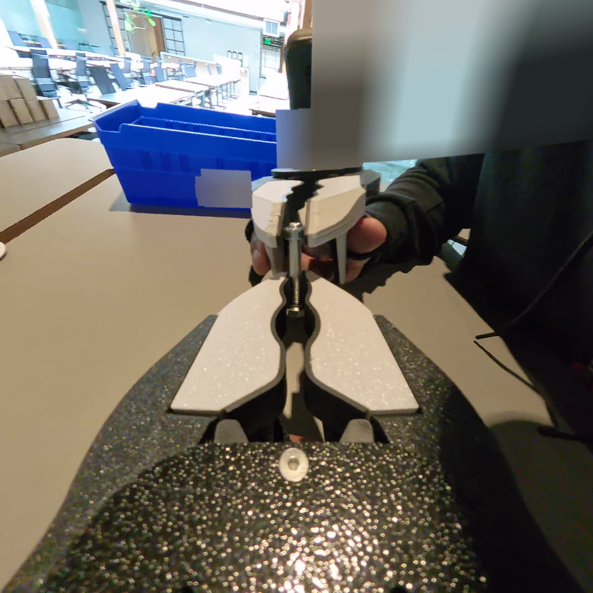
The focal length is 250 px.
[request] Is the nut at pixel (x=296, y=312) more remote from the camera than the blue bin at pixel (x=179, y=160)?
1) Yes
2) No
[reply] 2)
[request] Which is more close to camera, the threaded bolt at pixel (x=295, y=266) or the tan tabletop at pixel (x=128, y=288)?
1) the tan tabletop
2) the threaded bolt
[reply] 2)
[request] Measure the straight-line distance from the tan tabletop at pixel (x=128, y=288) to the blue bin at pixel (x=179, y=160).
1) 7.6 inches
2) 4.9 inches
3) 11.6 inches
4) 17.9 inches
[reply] 1)
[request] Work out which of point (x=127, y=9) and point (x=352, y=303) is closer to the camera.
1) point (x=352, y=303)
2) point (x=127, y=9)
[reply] 1)
